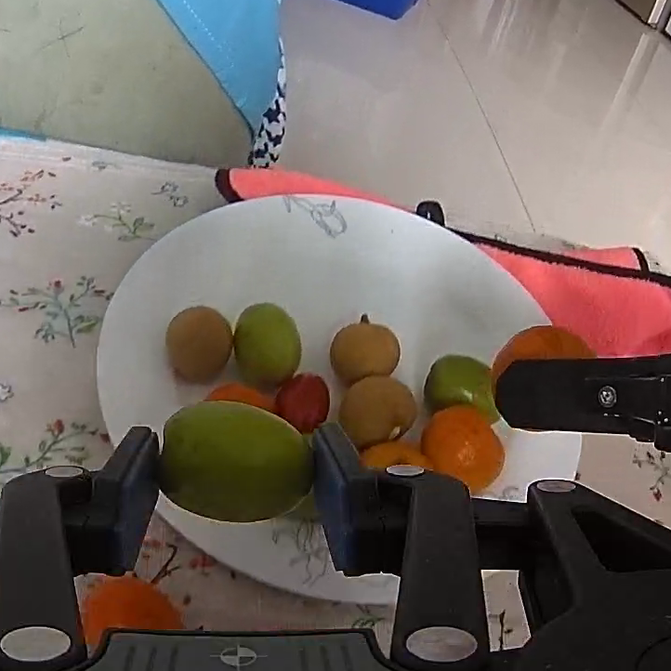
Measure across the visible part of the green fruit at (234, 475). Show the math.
Real span ≈ 2.5 cm
Edges: (227, 522), (246, 405)
Span in the image = √((246 - 227)² + (522 - 405)²) = 119 px
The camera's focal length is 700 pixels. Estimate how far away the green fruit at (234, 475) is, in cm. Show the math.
Depth = focal length × real span / span in the image = 700 × 2.5 / 119 = 14.7 cm
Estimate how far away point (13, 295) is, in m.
0.309
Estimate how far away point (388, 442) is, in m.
0.243
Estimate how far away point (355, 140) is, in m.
1.184
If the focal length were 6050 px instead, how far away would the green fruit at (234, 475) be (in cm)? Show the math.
Depth = focal length × real span / span in the image = 6050 × 2.5 / 119 = 127.1 cm
